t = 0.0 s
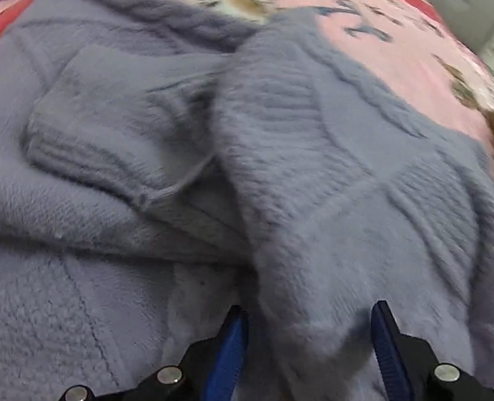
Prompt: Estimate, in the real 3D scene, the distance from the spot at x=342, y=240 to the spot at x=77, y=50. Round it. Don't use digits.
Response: seven inches

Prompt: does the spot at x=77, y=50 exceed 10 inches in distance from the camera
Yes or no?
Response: no

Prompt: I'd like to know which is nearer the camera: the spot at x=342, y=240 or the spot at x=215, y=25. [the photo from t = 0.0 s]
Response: the spot at x=342, y=240

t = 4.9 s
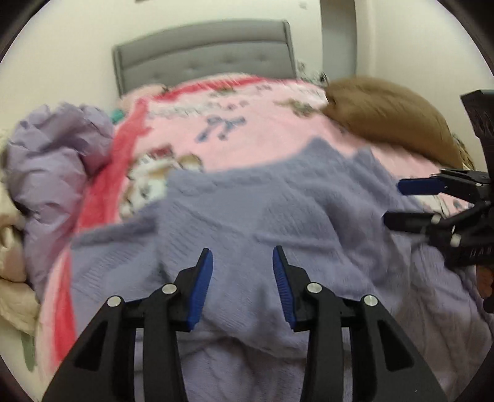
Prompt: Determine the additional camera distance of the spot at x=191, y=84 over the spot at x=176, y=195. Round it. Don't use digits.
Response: thirty inches

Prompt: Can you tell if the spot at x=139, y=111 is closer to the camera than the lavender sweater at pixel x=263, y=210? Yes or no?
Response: no

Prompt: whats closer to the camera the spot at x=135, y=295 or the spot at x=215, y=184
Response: the spot at x=135, y=295

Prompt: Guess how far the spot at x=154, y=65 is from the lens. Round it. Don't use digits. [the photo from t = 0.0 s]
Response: six inches

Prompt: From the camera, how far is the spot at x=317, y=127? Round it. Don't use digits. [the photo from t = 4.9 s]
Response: eighteen inches

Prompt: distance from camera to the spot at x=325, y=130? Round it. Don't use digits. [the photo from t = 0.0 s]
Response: six inches

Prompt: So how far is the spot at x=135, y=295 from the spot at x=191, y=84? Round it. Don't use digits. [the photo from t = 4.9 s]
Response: forty-seven inches

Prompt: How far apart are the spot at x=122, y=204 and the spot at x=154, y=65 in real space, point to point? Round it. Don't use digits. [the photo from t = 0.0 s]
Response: three inches

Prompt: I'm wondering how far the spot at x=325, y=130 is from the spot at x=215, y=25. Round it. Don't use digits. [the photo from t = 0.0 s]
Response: four inches

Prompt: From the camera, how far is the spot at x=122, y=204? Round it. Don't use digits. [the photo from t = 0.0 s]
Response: five inches

